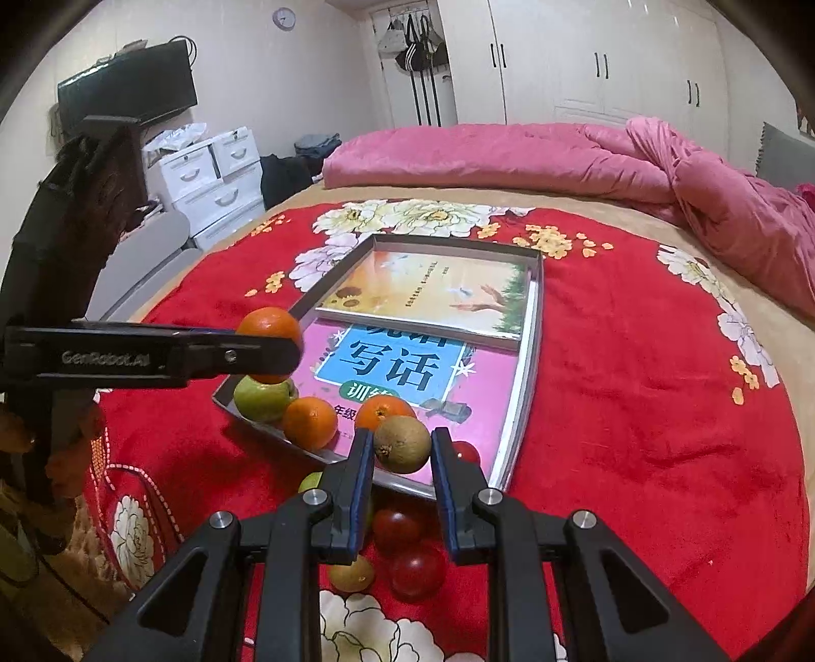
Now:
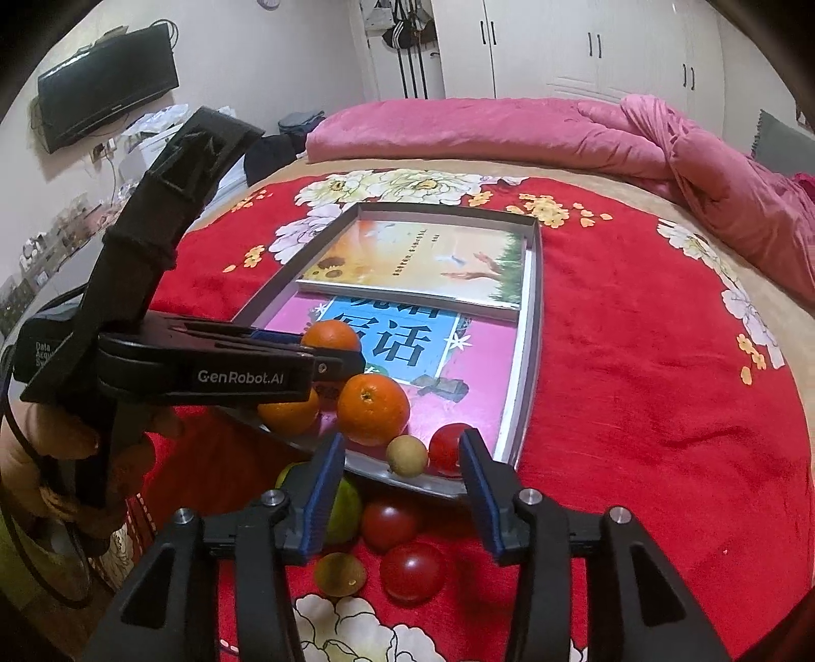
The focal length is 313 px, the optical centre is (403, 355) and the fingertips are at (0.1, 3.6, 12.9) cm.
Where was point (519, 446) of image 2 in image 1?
[512, 462]
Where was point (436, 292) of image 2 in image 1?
[445, 322]
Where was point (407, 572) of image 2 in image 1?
[410, 570]
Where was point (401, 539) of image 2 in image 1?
[407, 541]
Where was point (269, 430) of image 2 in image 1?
[292, 443]
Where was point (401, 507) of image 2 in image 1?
[407, 513]
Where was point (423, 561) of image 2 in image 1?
[425, 561]
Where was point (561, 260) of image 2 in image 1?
[562, 290]
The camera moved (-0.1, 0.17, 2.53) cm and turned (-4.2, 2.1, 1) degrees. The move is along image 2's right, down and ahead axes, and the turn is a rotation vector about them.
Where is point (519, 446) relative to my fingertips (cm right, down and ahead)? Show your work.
Match in image 1: (512, 462)
Lens distortion: small
Corrected for the turn = (512, 462) rotated by (4.2, -2.1, -1) degrees = (499, 434)
Shift in x = 499 - 519 = -20 px
Pixels from centre = 499 - 403 = 96 px
Depth = (focal length * move right - pixels from centre * move ahead) / shift = (313 * (-0.1) - 96 * 2.53) / (-20) = (-31.3 - 242.88) / (-20) = -274.18 / (-20) = 13.7 cm
Right of the camera: about 5.5 cm
Down from the camera: about 4.3 cm
From the fingertips = (right, down, depth) - fingertips = (5.5, 4.3, 13.7) - (0.1, 3.6, 12.9) = (5.4, 0.7, 0.8) cm
Between the fingers? no
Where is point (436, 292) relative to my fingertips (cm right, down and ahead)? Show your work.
Match in image 1: (445, 322)
Lens distortion: small
Corrected for the turn = (445, 322) rotated by (4.2, -2.1, -1) degrees = (433, 298)
Shift in y = 298 - 292 = 6 px, too small to triangulate
Depth by eye: about 24.9 cm
Right of the camera: about 2.7 cm
Down from the camera: about -5.2 cm
From the fingertips = (right, down, depth) - fingertips = (2.7, -5.2, 24.9) - (0.1, 3.6, 12.9) = (2.6, -8.8, 12.0) cm
Between the fingers? no
